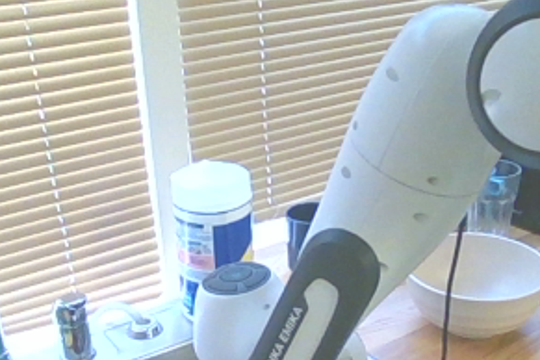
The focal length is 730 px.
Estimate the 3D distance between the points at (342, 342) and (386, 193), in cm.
11.9
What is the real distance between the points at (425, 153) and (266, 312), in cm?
25.6
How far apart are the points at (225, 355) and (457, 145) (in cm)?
32.5
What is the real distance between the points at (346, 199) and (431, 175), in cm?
6.7
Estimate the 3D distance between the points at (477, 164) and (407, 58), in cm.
8.9
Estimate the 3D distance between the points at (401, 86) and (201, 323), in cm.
32.4
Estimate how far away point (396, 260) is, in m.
0.538
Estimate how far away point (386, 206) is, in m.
0.529
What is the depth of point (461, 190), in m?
0.519
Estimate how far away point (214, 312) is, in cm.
69.8
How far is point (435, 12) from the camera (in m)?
0.495
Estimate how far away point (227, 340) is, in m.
0.702
